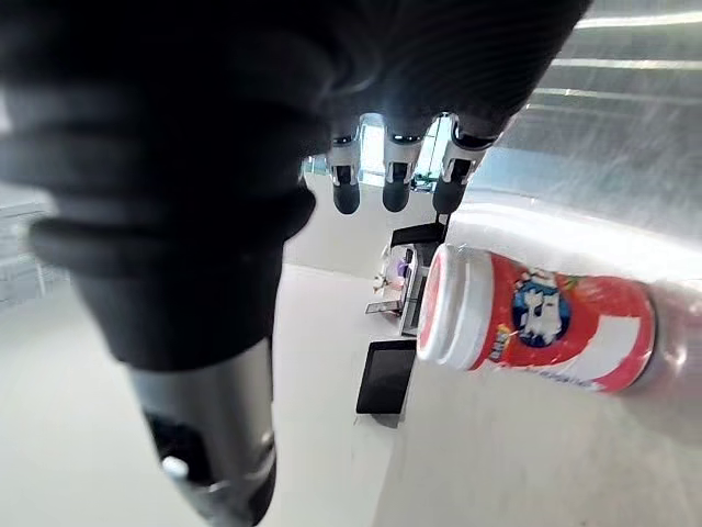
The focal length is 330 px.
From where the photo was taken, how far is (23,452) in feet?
3.669

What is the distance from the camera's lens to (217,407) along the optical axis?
0.214 ft

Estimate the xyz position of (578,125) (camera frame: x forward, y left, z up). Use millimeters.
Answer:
(242, -173, 109)

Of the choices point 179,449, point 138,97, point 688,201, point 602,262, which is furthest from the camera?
point 602,262

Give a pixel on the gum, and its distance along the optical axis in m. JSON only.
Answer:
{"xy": [527, 323], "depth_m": 0.133}

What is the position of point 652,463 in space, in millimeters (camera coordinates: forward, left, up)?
(129, -123, -75)

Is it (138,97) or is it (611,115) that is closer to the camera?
(138,97)

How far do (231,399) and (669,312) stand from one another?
17.1 centimetres

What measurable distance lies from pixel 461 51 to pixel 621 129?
0.186m

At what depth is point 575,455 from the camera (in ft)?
0.577

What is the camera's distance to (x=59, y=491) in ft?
3.330

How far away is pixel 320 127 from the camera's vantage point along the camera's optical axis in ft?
0.199

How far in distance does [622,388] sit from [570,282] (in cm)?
5.4

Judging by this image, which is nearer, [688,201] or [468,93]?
[468,93]

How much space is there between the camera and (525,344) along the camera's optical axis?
0.135 meters

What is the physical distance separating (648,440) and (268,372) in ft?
0.526

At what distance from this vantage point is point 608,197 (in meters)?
0.193

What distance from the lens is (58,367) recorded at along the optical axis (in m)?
1.492
